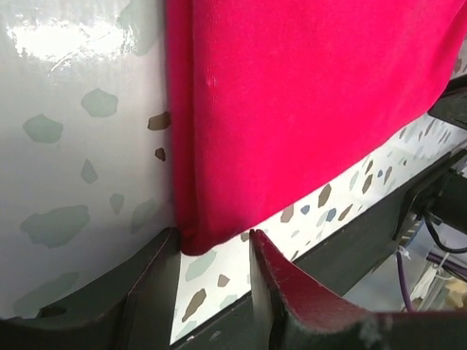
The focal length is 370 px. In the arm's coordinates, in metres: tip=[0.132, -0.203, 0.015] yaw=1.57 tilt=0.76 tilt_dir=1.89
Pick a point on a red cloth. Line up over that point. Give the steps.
Red cloth: pixel (308, 49)
Going straight down, the gripper lands at: (212, 234)
Gap right in the picture: about 0.052 m
Gap up in the picture: about 0.062 m
Picture right, in the arm's axes = (cos(yaw), sin(yaw)) = (cos(1.57), sin(1.57)) = (0.001, 1.000)
Picture up, in the arm's axes = (-sin(yaw), cos(yaw)) = (-1.000, 0.001)
Move = gap right * picture right + gap up * picture up = 0.052 * (0.001, 1.000) + 0.062 * (-1.000, 0.001) = (-0.062, 0.052) m
Goal = tip + move = (0.132, -0.203) + (-0.062, 0.052) = (0.070, -0.151) m
Length of the move = sqrt((-0.062)^2 + 0.052^2) = 0.081 m
Lined up before the move (within 0.02 m)? 0.081 >= 0.02, so no
